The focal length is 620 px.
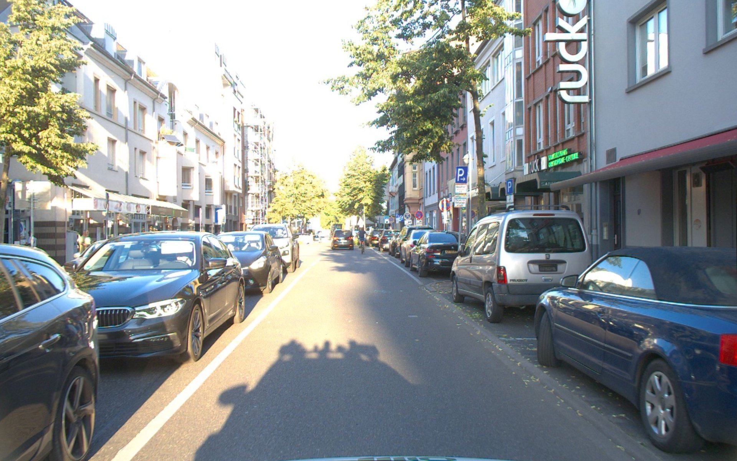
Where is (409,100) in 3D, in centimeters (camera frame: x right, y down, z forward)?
(93, -316, 1632)

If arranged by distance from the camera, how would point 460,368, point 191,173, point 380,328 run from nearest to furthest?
point 460,368 → point 380,328 → point 191,173

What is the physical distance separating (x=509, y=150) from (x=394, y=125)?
10.9 m

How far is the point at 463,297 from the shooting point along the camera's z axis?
42.0 ft

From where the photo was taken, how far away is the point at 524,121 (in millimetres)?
23967

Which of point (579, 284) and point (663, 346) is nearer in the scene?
point (663, 346)

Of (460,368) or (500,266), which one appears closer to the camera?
(460,368)

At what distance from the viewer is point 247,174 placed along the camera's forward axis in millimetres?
77878

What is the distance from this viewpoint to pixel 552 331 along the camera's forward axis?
6.78 meters

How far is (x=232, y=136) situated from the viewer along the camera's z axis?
214 ft

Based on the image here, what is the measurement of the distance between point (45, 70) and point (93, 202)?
566 inches

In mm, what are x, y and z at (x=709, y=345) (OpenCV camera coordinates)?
(2168, 734, 4014)

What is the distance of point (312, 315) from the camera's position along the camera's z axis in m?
11.0

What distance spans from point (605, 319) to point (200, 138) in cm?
5322

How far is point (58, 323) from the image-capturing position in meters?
3.70

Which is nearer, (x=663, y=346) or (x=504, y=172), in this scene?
(x=663, y=346)

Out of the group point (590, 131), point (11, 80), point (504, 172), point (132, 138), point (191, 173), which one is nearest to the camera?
point (11, 80)

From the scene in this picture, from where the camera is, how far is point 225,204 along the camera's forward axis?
6645 cm

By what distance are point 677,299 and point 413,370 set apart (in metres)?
2.98

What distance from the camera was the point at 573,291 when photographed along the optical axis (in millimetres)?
6470

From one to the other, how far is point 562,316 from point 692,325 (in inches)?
96.7

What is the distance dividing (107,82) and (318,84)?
72.3 feet

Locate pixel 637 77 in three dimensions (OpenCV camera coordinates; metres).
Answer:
(6.40, -3.47, 15.09)
